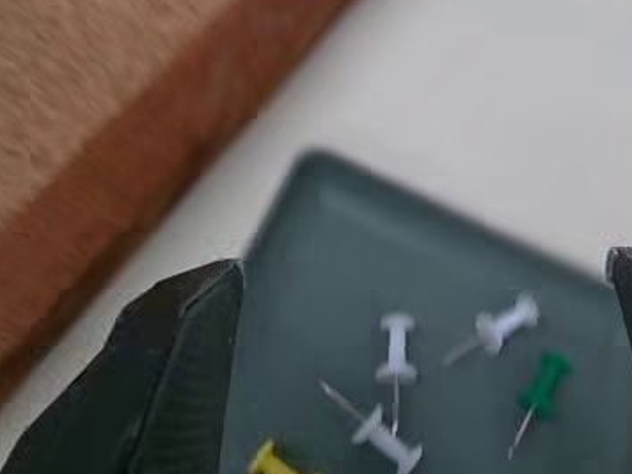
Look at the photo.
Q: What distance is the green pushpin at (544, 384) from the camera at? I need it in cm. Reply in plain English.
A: The scene depth at the green pushpin at (544, 384) is 15.1 centimeters.
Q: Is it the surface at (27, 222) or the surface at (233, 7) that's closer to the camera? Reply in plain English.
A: In the comparison between the surface at (27, 222) and the surface at (233, 7), the closer to the camera is the surface at (27, 222).
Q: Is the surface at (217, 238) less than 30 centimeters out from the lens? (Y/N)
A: Y
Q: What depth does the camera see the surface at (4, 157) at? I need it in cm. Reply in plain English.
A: The surface at (4, 157) lies at roughly 14.2 centimeters from the camera.
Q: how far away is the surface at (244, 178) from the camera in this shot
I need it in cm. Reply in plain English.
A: In this image, the depth of the surface at (244, 178) is roughly 16.3 centimeters.
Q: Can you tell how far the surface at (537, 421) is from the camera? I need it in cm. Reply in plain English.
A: The surface at (537, 421) sits 14.9 centimeters from the camera.
